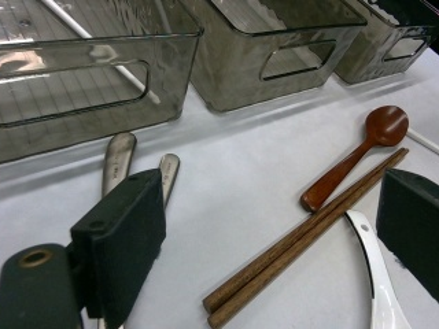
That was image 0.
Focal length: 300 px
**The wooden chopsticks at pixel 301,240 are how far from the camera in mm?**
195

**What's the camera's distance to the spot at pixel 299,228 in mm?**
202

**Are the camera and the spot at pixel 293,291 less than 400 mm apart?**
Yes

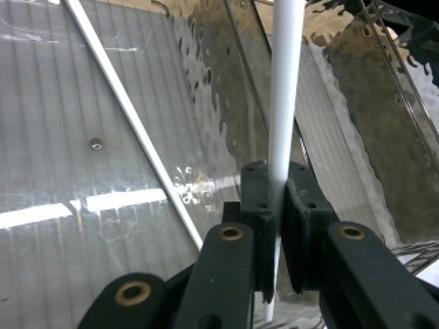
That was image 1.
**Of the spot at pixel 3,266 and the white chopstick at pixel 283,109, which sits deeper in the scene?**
spot at pixel 3,266

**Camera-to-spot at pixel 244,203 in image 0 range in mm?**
208

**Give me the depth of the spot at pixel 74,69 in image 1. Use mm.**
206

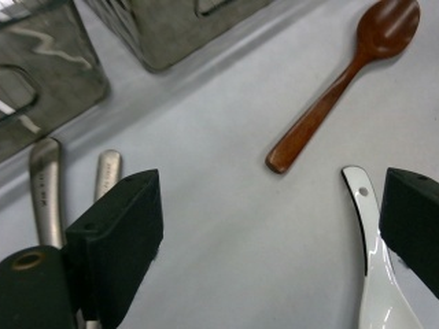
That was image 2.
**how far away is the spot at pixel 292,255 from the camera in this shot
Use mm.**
172

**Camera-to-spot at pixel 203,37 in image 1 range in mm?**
215

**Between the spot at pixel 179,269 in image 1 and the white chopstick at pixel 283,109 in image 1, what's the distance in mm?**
144

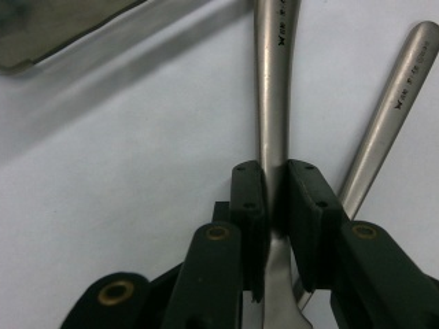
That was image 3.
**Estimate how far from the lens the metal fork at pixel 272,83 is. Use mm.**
90

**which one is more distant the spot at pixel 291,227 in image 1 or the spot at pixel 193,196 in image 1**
spot at pixel 193,196 in image 1

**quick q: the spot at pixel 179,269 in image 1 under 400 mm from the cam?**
Yes

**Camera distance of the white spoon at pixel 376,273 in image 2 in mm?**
170

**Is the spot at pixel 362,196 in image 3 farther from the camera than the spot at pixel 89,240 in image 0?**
Yes

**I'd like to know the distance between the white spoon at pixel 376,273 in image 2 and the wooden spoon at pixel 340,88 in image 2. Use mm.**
124

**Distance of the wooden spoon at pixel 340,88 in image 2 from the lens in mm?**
202

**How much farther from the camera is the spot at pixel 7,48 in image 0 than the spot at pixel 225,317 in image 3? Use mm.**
86

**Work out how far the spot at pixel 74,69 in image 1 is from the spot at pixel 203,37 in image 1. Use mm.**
89

